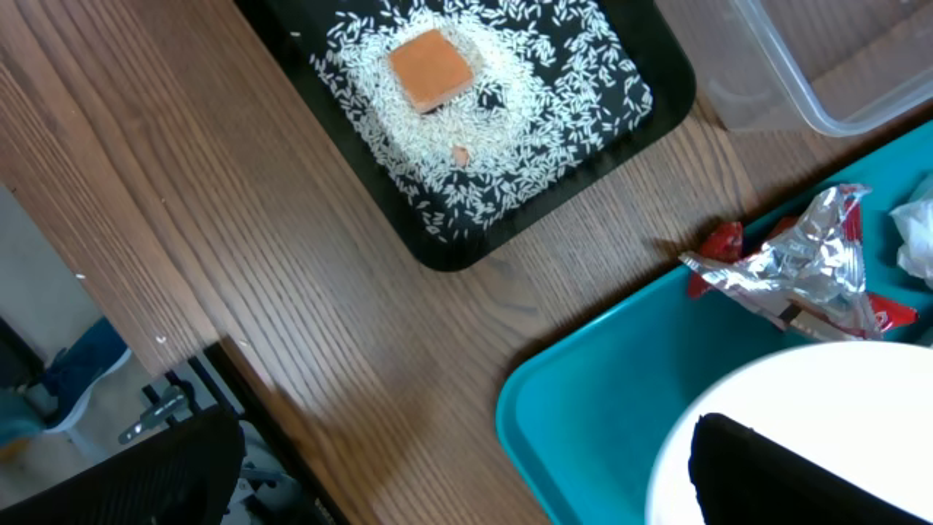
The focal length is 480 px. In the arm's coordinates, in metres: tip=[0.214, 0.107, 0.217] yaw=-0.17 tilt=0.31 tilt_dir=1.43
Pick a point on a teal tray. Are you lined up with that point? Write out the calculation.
Teal tray: at (594, 400)
Going straight down, the gripper lands at: (469, 266)
Gap right in the image: about 0.087 m
Gap up in the image: about -0.095 m
Image right, in the arm's axes = (cos(yaw), sin(yaw)) = (cos(-0.17), sin(-0.17)) = (0.986, -0.169)
Image up, in the arm's axes = (-sin(yaw), cos(yaw)) = (0.169, 0.986)
Move = gap right * image right + gap up * image up = 0.087 * (0.986, -0.169) + (-0.095) * (0.169, 0.986) = (0.070, -0.108) m
New position = tip + move = (0.214, 0.107) + (0.070, -0.108) = (0.284, -0.001) m
Distance to move = sqrt(0.070^2 + (-0.108)^2) = 0.129 m
Lined up (within 0.02 m)? 0.129 >= 0.02, so no
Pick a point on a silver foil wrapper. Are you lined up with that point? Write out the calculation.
Silver foil wrapper: at (795, 282)
Going straight down, the gripper lands at: (469, 266)
Gap right in the image: about 0.197 m
Gap up in the image: about -0.004 m
Image right, in the arm's axes = (cos(yaw), sin(yaw)) = (cos(-0.17), sin(-0.17)) = (0.986, -0.169)
Image up, in the arm's axes = (-sin(yaw), cos(yaw)) = (0.169, 0.986)
Move = gap right * image right + gap up * image up = 0.197 * (0.986, -0.169) + (-0.004) * (0.169, 0.986) = (0.194, -0.037) m
New position = tip + move = (0.214, 0.107) + (0.194, -0.037) = (0.408, 0.070) m
Distance to move = sqrt(0.194^2 + (-0.037)^2) = 0.197 m
Lined up (within 0.02 m)? 0.197 >= 0.02, so no
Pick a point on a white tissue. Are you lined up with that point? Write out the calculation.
White tissue: at (906, 220)
Going straight down, the gripper lands at: (469, 266)
Gap right in the image: about 0.268 m
Gap up in the image: about 0.033 m
Image right, in the arm's axes = (cos(yaw), sin(yaw)) = (cos(-0.17), sin(-0.17)) = (0.986, -0.169)
Image up, in the arm's axes = (-sin(yaw), cos(yaw)) = (0.169, 0.986)
Move = gap right * image right + gap up * image up = 0.268 * (0.986, -0.169) + 0.033 * (0.169, 0.986) = (0.270, -0.013) m
New position = tip + move = (0.214, 0.107) + (0.270, -0.013) = (0.484, 0.094) m
Distance to move = sqrt(0.270^2 + (-0.013)^2) = 0.270 m
Lined up (within 0.02 m)? 0.270 >= 0.02, so no
